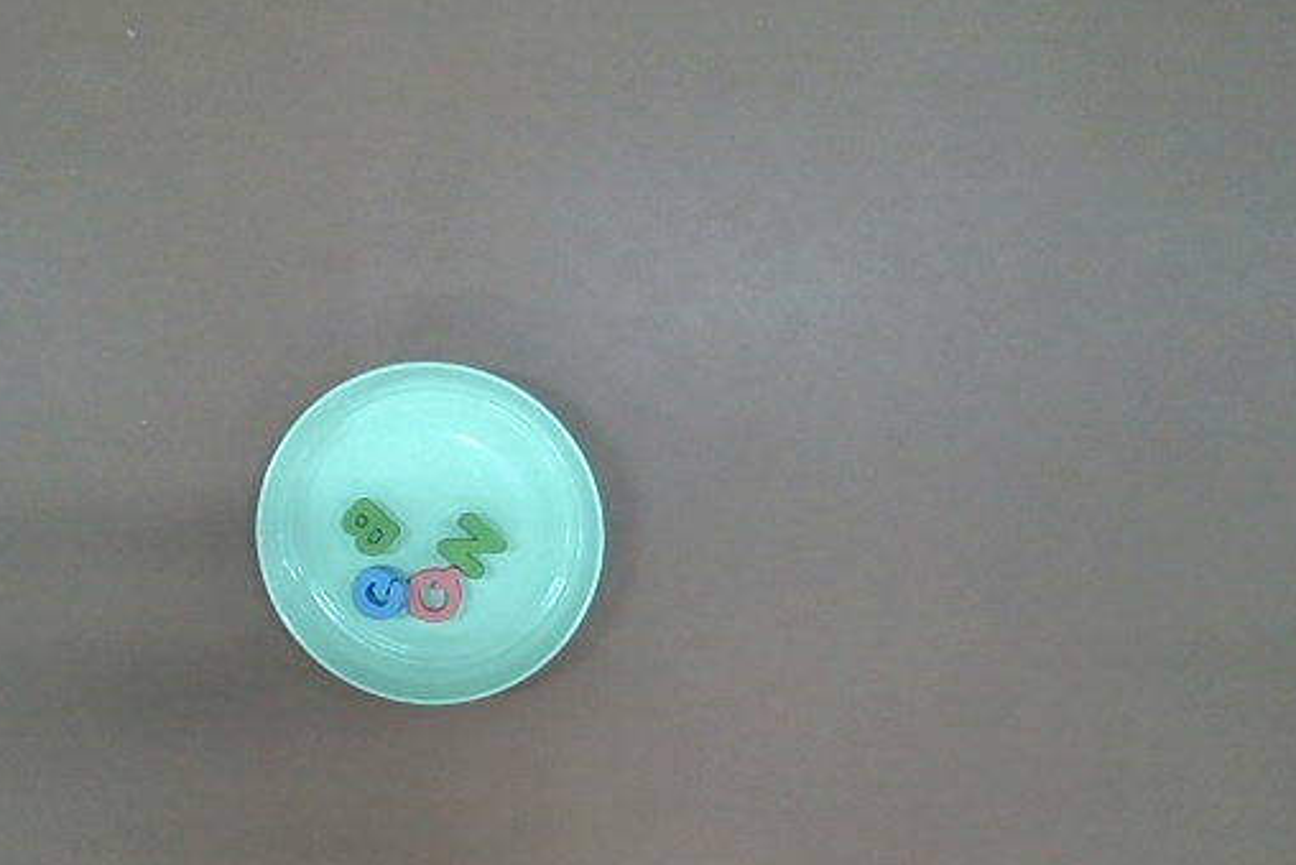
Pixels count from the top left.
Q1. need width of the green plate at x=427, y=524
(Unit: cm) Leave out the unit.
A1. 19.9

